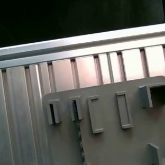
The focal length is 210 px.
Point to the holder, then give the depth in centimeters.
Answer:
[134, 142], 33.6 centimeters

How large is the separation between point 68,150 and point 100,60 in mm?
160

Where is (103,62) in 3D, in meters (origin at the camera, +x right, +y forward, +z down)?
(0.036, 0.359, -0.034)

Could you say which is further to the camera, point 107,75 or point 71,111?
point 107,75

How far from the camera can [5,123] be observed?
1.156ft

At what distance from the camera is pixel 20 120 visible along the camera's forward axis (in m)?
0.352

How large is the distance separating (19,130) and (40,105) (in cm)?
5.5

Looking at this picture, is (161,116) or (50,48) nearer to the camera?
(161,116)

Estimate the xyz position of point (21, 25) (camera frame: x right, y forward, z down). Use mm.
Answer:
(-342, 1222, -324)

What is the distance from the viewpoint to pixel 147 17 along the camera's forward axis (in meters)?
1.204

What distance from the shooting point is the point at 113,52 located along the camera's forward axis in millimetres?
361

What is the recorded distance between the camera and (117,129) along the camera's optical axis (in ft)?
1.112

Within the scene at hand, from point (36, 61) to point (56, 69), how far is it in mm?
36

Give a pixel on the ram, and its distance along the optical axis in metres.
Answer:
(79, 147), 0.338 metres

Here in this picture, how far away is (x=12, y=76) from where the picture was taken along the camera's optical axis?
36.1 centimetres

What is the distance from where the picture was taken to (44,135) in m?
0.348

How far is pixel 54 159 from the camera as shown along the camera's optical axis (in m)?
0.338

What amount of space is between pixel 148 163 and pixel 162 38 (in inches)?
8.36
